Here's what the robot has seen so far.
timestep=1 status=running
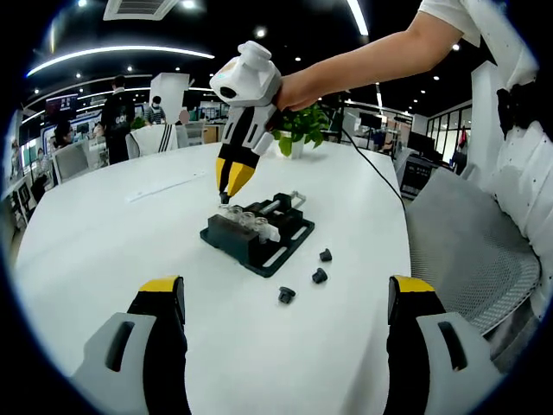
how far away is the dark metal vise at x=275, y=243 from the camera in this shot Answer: 25.3 centimetres
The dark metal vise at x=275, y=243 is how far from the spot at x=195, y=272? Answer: 11.7 centimetres
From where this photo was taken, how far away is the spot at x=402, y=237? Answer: 30.7 centimetres
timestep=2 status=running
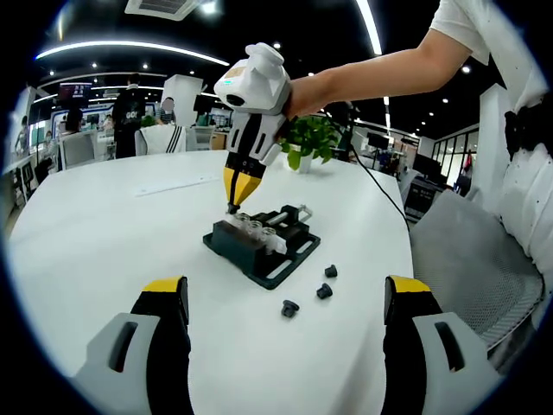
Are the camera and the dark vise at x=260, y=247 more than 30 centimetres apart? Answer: no
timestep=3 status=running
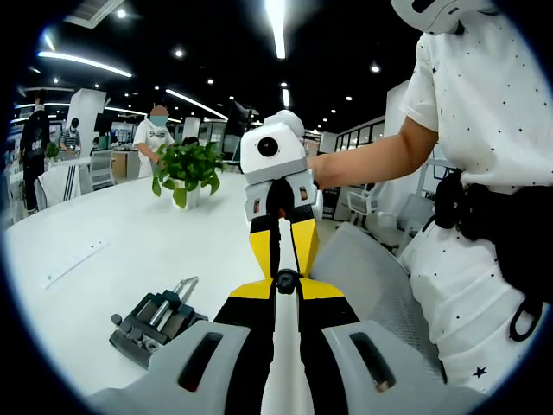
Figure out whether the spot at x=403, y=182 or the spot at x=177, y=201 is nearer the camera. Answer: the spot at x=177, y=201
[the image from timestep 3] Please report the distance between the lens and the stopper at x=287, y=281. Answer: 12.0 centimetres
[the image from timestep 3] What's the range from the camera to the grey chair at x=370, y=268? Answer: 29.2 centimetres
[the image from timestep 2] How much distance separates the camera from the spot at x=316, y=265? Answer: 25.5 centimetres
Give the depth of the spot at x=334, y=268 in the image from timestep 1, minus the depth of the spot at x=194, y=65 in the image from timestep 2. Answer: -358.8 centimetres
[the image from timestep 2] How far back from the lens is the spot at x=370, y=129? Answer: 588.1 centimetres
